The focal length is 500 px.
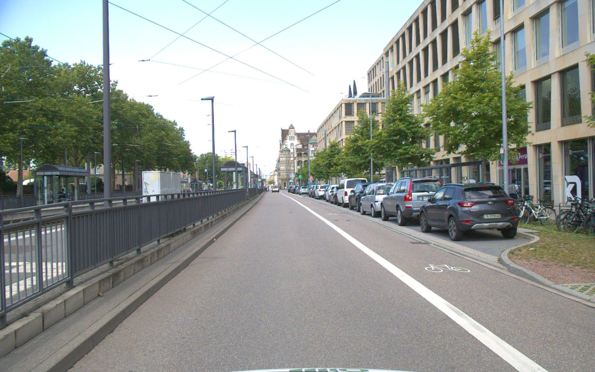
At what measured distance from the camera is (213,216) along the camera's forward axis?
18.7 m

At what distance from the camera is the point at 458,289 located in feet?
23.4

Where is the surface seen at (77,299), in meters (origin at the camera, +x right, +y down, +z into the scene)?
(-2.49, 1.24, 5.55)

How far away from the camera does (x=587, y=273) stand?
840 centimetres

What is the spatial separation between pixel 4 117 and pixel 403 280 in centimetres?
5156

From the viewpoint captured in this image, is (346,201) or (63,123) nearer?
(346,201)

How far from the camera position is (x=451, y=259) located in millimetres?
10255

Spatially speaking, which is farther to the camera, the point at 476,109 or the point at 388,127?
the point at 388,127

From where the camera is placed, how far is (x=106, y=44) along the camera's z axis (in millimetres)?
7626

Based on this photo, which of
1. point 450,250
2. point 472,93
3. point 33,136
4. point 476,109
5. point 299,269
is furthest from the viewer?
point 33,136

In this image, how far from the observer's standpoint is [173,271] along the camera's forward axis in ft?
26.8

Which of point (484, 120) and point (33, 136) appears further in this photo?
point (33, 136)

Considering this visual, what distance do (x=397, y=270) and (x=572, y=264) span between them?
333 centimetres

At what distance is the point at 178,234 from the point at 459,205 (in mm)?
7410

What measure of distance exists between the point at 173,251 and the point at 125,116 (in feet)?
199

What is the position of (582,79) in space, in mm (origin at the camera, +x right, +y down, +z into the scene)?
(14383, -5072, 25730)

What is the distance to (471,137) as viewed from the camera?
22715 millimetres

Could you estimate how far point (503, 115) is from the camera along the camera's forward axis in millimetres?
21052

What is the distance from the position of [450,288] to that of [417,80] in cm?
5053

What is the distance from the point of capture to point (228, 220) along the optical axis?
66.3 feet

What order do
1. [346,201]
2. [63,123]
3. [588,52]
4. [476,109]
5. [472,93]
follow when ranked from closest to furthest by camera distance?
[588,52]
[476,109]
[472,93]
[346,201]
[63,123]

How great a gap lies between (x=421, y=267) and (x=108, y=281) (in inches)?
209

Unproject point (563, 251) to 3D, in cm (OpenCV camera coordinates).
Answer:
(545, 136, 1045)
